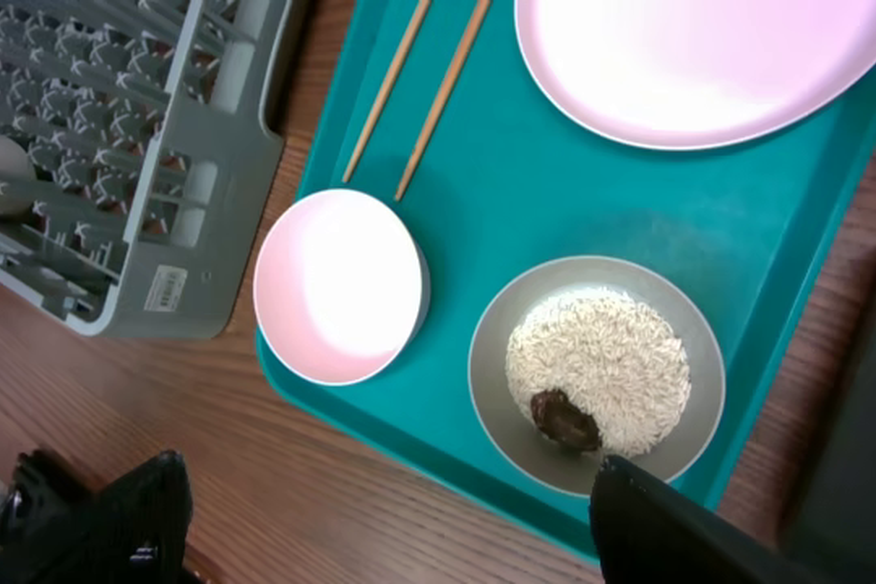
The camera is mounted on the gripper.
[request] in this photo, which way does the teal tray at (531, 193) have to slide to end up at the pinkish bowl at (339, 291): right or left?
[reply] Left
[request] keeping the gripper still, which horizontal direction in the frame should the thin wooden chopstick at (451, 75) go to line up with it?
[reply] Left
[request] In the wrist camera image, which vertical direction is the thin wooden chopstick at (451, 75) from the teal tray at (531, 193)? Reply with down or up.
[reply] Up
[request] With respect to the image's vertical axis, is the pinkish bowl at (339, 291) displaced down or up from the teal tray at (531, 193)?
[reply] Down
